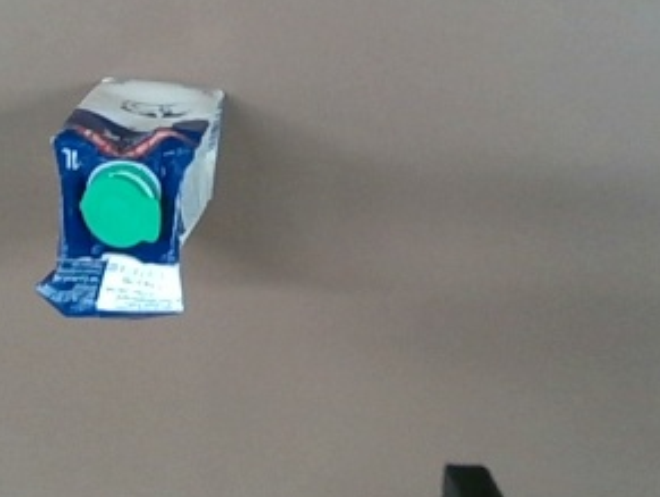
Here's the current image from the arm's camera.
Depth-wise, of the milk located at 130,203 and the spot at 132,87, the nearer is the milk located at 130,203.
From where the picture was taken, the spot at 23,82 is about 52.0cm away.
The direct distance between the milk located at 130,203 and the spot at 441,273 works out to 27.3cm.
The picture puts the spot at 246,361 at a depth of 59.0cm.
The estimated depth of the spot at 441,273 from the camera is 58.3cm.
